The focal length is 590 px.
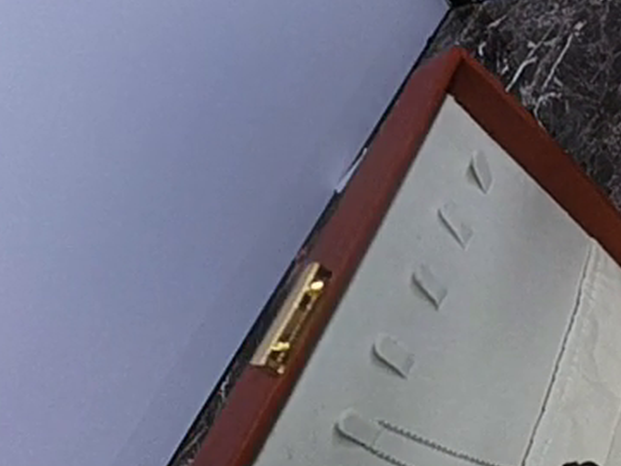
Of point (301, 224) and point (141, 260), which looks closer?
point (141, 260)

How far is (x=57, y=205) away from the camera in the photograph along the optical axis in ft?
1.578

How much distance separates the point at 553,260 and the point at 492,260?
36 mm

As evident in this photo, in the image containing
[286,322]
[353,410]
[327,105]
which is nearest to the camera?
[286,322]

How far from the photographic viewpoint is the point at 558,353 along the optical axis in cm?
22.3

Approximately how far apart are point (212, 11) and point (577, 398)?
1.639 feet

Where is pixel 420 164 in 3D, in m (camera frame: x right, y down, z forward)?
(0.038, -0.024, 0.201)

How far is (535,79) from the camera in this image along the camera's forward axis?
529 mm

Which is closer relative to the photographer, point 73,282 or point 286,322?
point 286,322

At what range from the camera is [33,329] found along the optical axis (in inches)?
18.49

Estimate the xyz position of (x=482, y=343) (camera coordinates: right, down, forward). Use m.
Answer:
(0.061, 0.040, 0.203)

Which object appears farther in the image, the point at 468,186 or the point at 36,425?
the point at 36,425

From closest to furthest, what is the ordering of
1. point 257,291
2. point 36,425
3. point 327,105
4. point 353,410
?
point 353,410 → point 36,425 → point 257,291 → point 327,105

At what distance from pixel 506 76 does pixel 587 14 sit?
114mm

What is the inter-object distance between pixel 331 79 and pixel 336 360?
1.750 feet

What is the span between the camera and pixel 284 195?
24.67 inches

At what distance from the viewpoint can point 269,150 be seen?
61.4 cm

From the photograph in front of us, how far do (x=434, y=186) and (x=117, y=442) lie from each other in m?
0.441

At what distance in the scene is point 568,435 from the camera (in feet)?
0.702

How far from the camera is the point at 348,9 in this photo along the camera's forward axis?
26.61 inches

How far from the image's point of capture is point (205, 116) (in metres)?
0.568

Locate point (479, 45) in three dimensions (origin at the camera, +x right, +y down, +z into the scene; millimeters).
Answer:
(194, -215, 638)

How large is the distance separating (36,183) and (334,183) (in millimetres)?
330
